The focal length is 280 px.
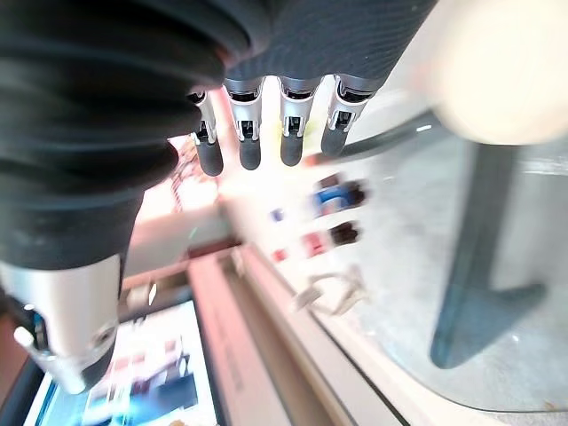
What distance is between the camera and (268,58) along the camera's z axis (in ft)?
0.269

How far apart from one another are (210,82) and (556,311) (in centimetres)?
56.7

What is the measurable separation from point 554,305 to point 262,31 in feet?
1.823

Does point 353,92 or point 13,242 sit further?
point 353,92

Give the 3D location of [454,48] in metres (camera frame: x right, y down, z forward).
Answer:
(0.256, -0.249, 0.384)

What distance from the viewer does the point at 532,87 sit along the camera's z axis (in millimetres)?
326

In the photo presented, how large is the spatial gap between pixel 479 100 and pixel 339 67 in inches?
16.17

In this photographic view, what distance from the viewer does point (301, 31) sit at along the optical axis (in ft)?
0.229

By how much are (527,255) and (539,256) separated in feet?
0.046

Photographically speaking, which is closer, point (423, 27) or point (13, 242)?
point (13, 242)

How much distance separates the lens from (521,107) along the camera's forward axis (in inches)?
13.33

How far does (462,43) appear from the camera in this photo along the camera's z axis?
37.5 cm

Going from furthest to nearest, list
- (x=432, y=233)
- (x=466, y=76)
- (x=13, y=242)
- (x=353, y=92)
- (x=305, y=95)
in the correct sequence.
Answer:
(x=432, y=233) → (x=466, y=76) → (x=305, y=95) → (x=353, y=92) → (x=13, y=242)

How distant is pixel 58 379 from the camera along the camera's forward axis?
7.1cm

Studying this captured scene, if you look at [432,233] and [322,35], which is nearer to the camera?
[322,35]

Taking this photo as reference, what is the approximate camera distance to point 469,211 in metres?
0.467

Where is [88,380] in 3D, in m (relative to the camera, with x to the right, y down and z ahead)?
(-0.048, 0.040, 0.075)

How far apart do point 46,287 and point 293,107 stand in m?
0.124

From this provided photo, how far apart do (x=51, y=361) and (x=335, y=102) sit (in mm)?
135

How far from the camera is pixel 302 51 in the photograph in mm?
78

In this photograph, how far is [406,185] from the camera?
56.4 centimetres

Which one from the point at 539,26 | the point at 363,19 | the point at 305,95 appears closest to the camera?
the point at 363,19

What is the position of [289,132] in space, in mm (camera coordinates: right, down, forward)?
(12, -54, 158)
